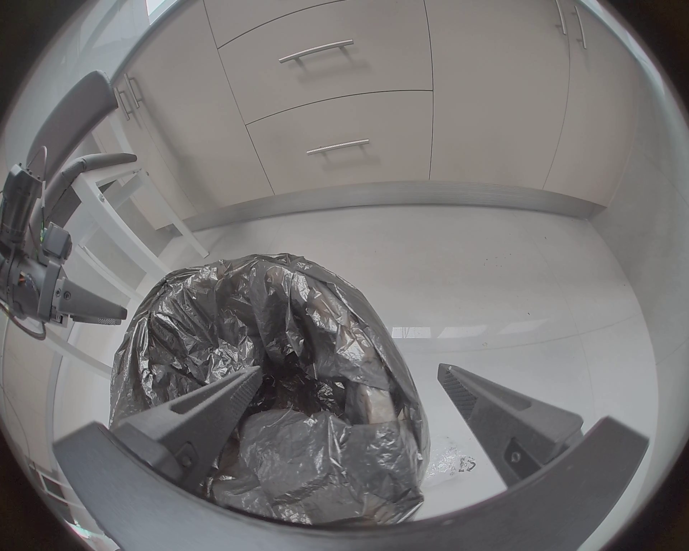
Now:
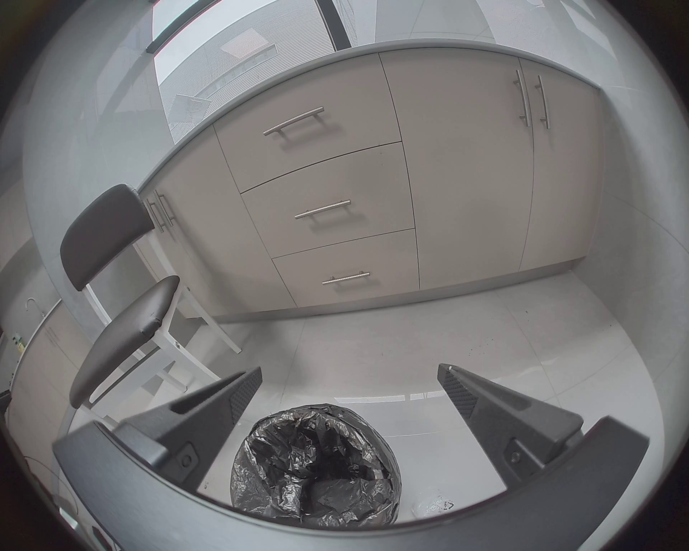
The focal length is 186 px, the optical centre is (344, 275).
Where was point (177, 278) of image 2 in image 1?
[133, 156]
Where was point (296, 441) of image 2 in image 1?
[217, 326]
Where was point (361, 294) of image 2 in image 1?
[354, 176]
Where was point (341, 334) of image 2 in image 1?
[325, 229]
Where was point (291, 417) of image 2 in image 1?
[208, 273]
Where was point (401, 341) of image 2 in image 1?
[399, 239]
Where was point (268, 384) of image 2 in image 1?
hidden
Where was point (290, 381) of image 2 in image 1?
hidden
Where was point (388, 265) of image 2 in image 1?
[393, 136]
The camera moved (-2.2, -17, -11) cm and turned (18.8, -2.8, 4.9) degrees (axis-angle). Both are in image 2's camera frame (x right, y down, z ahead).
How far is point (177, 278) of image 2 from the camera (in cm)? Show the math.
Same point in image 1: (133, 156)
Lens distortion: too large to triangulate
Depth by eye ≈ 46.8 cm
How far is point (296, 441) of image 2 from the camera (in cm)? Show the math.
Same point in image 1: (217, 326)
Lens distortion: too large to triangulate
Depth by eye ≈ 23.5 cm
